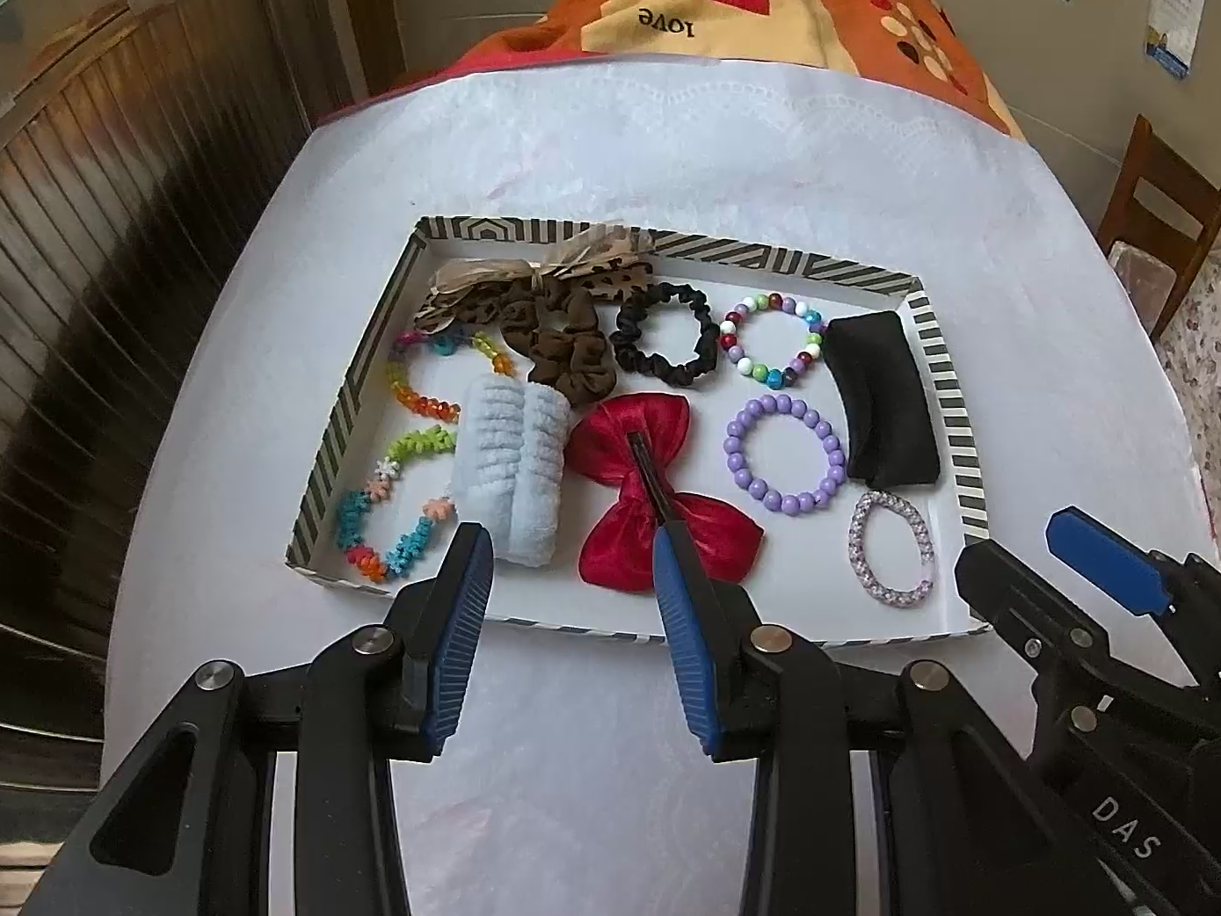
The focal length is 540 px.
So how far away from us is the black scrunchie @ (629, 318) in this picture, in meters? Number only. 0.304
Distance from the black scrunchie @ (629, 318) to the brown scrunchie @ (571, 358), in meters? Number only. 0.047
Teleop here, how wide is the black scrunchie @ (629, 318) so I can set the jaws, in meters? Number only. 0.060
